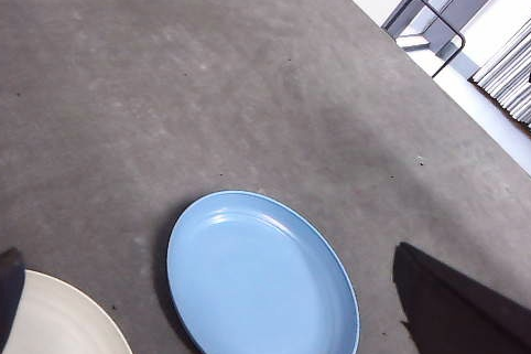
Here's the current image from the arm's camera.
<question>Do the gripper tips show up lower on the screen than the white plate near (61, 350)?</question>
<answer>No.</answer>
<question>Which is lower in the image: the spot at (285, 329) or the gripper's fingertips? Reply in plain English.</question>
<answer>The spot at (285, 329) is lower in the image.</answer>
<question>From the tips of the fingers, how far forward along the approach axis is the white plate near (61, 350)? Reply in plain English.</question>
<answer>Only counting the approach direction, the white plate near (61, 350) is forward of the fingertip plane by 7.1in.</answer>
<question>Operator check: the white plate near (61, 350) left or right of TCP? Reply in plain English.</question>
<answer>From the hand's current position, the white plate near (61, 350) is to the left.</answer>
